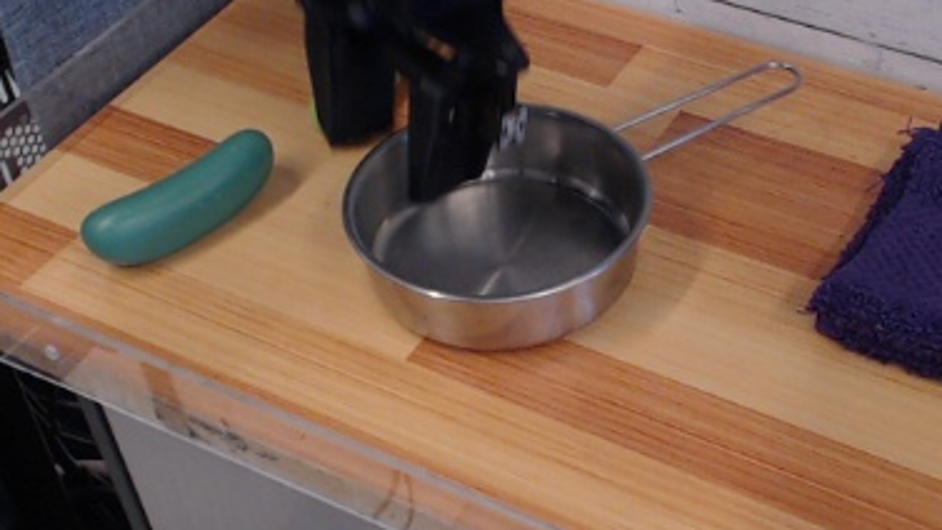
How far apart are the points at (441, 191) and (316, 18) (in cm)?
6.7
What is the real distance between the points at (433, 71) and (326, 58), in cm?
5.0
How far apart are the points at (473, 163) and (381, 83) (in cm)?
4.7
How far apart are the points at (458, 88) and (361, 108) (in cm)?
6.7
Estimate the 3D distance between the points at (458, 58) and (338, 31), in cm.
5.0
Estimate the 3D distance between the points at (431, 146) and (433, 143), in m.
0.001
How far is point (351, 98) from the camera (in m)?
0.503
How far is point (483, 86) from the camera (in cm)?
45.9
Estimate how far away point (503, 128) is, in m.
0.454
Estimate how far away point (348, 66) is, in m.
0.494
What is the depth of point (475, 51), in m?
0.441
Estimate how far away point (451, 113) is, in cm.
45.8
